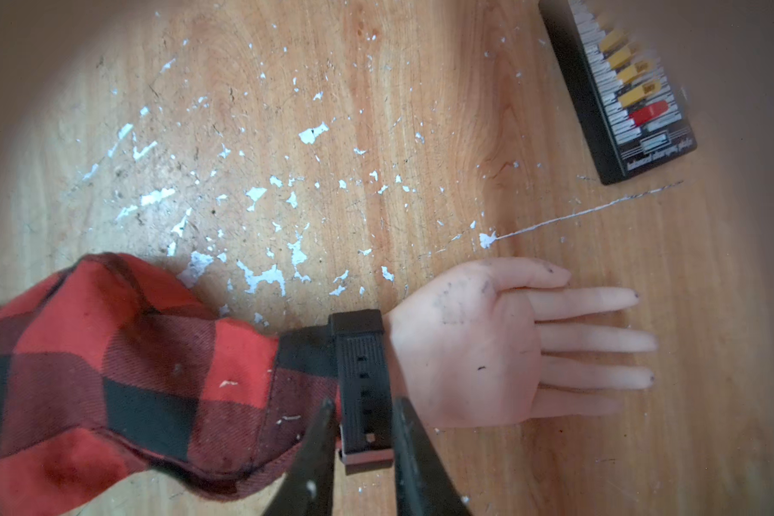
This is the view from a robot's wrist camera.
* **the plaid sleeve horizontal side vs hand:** left
